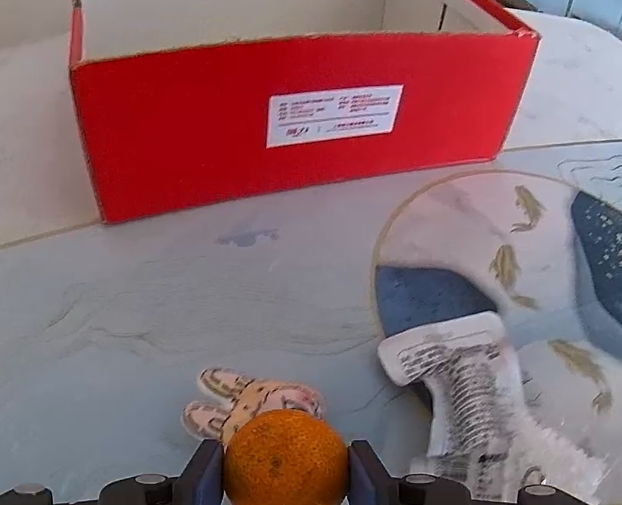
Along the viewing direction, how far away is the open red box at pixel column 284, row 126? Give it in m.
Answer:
Approximately 0.300 m
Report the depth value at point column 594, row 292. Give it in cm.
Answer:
Approximately 31.3 cm
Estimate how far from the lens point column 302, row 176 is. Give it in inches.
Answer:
Approximately 13.3 in
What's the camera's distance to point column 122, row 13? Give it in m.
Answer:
Approximately 0.408 m
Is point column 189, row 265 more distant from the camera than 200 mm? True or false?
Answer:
True
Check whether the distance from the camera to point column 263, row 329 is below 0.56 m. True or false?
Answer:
True
